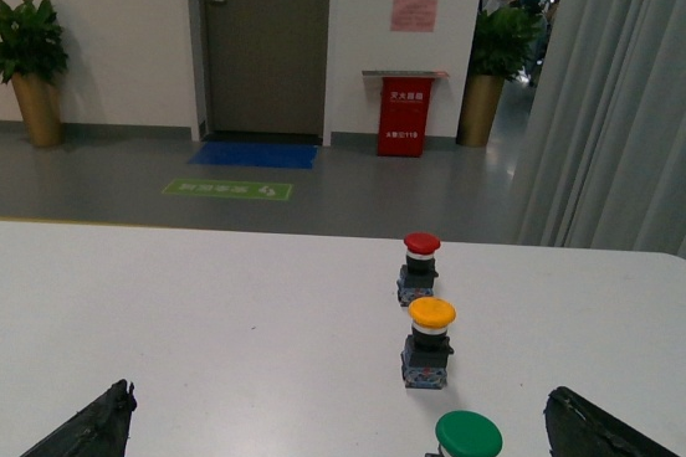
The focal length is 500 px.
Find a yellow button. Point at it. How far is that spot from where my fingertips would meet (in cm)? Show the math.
Where the fingertips would meet: at (328, 400), depth ≈ 10.0 cm
Yellow button: at (433, 313), depth ≈ 39.6 cm
Ahead = object depth − fingertip depth = 39.6 − 10.0 = 29.6 cm
Right of the fingertips ≈ 10.7 cm
Down from the fingertips ≈ -0.3 cm
Distance = √(ahead² + right² + down²) = √(29.6² + 10.7² + (-0.3)²) = 31.5 cm
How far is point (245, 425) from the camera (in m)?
0.391
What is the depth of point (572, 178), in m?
1.374
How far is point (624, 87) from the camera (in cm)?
109.6
